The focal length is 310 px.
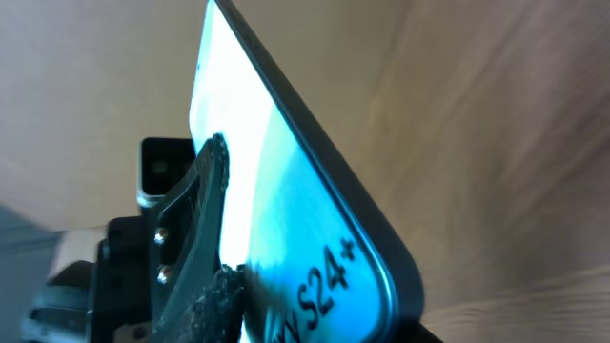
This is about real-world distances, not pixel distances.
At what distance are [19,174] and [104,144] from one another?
19.0 centimetres

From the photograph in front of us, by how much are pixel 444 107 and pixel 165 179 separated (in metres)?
0.344

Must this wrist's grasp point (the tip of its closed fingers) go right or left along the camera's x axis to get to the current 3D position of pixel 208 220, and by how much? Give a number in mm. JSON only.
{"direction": "left", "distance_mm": 35}

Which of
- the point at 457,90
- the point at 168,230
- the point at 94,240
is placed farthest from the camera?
the point at 94,240

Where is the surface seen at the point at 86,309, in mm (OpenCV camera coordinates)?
(-136, 88, 193)

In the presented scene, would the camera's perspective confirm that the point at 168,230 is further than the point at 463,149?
No

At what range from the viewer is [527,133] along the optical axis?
28.9 cm

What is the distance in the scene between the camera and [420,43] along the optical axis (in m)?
0.422

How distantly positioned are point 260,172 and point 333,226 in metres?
0.036

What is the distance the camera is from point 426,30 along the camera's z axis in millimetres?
407

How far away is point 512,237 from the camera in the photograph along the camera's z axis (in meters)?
0.323

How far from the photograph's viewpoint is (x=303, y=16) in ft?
1.375

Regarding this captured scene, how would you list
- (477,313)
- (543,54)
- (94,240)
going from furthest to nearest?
(94,240)
(477,313)
(543,54)

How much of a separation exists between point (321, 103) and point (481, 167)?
0.305m

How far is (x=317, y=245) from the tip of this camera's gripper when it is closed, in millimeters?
35

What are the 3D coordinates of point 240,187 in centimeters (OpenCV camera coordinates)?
(-2.1, 0.6, 10.5)

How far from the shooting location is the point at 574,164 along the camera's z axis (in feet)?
0.829

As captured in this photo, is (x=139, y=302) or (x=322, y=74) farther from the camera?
(x=322, y=74)

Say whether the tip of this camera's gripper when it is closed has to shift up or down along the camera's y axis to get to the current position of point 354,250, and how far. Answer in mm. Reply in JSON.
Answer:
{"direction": "up", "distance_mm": 20}

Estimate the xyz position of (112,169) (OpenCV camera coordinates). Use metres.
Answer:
(-0.385, -0.002, 0.625)

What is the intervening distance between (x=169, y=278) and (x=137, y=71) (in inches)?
15.89

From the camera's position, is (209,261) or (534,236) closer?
(209,261)

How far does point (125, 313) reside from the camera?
5.69 inches

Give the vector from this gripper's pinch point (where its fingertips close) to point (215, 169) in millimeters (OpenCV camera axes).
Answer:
(-32, -35, 21)

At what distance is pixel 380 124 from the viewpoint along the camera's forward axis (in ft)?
1.868

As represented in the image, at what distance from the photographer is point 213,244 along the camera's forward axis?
0.116m

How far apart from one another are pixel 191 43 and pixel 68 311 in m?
0.344
